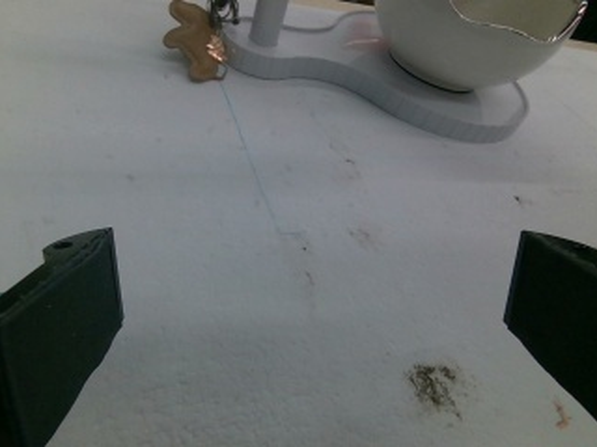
Give me the depth of the bowl seen at (474, 43). Give it in cm. Reply in plain English.
Answer: Approximately 25.9 cm.
Would you say the point at (131, 321) lies more than 31 cm from where the camera is? Answer yes or no.
Answer: no
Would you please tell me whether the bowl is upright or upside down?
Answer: The bowl is upright.
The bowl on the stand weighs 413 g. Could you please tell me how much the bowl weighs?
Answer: 413 g
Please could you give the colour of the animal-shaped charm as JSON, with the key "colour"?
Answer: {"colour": "brown"}
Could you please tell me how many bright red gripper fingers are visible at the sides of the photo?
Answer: Two, but they're black, not red.
